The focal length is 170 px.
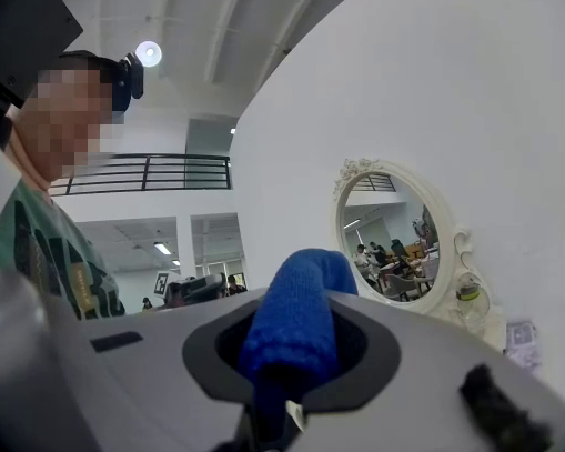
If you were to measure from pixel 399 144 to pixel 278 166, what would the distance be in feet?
3.353

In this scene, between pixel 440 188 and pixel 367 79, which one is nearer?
pixel 440 188

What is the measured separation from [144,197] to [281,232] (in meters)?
2.499

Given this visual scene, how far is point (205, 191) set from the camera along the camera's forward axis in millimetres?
2775

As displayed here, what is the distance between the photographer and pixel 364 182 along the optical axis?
0.686m

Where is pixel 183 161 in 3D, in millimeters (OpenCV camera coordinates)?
(-2042, -1262, 3022)

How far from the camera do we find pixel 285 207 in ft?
4.365

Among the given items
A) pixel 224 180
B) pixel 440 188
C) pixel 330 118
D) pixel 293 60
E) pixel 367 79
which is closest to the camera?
pixel 440 188

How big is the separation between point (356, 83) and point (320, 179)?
0.553 metres

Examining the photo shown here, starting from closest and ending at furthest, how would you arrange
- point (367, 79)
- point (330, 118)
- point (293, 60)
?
1. point (367, 79)
2. point (330, 118)
3. point (293, 60)

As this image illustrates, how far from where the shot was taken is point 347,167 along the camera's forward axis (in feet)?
2.223

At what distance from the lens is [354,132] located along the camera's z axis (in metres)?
0.674

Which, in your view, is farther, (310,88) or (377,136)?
(310,88)

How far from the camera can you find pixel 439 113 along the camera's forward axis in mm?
349

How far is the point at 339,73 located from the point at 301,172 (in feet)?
2.159

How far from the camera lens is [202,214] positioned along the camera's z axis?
2.634 meters

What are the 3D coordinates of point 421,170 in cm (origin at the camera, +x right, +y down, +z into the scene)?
(48.0, -18.1, 45.1)

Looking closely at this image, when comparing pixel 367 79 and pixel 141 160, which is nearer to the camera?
pixel 367 79

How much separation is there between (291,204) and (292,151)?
0.402 m

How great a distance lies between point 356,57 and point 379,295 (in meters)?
1.184

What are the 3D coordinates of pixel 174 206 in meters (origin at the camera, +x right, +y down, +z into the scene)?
(-1.762, -0.288, 2.497)

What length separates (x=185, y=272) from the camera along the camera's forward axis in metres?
2.242

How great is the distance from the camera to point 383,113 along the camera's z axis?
0.528 meters
